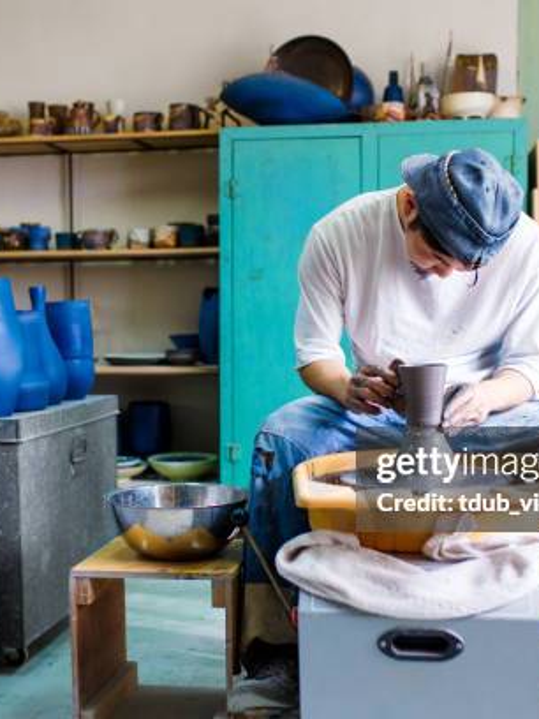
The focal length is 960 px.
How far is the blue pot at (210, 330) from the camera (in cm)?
435.2
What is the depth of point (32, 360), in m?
2.596
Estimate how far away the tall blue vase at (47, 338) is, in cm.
275.2
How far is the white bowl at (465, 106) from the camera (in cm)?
393.6
